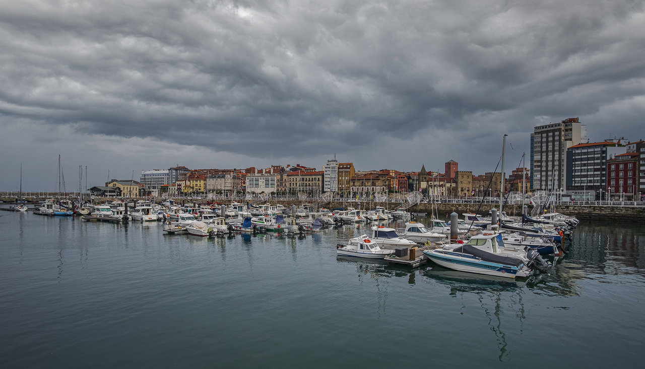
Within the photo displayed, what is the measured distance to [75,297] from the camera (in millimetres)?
19953

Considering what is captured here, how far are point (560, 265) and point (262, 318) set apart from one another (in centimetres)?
2408

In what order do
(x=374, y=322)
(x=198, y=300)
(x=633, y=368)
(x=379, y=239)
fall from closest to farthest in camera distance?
(x=633, y=368) → (x=374, y=322) → (x=198, y=300) → (x=379, y=239)

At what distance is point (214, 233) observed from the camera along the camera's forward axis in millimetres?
46906

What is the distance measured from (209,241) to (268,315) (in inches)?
1086

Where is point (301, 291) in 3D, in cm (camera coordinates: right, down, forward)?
(-121, 605, 2134)

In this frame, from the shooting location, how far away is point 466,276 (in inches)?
981

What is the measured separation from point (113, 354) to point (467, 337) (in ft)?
44.2

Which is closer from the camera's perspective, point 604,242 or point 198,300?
point 198,300

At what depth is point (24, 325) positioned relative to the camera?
16.1 meters

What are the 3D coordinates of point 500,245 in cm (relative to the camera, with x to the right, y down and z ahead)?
(1349, 465, 2867)

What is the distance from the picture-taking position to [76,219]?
243 ft

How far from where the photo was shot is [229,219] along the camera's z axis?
6412 centimetres

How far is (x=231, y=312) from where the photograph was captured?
17703 mm

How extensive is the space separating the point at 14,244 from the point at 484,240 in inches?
1745

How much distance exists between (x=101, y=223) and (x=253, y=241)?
38296 millimetres

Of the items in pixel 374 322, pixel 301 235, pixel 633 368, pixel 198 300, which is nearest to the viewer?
pixel 633 368

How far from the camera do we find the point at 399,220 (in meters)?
74.3

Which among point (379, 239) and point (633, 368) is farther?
point (379, 239)

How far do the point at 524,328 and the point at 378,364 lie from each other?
7562 millimetres

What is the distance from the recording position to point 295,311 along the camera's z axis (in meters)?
17.9

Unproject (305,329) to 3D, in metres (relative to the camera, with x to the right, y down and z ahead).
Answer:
(-0.70, 6.03, 15.67)
